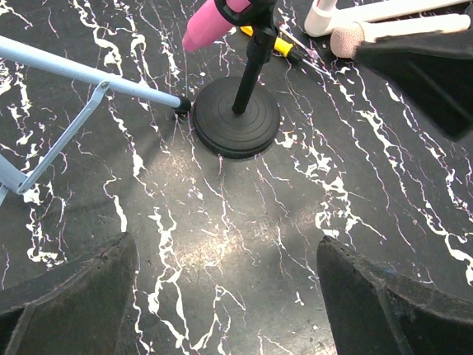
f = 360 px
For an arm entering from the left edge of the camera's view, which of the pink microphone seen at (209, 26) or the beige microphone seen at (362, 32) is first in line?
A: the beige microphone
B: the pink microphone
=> B
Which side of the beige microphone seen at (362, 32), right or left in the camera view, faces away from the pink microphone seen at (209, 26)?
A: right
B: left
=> A
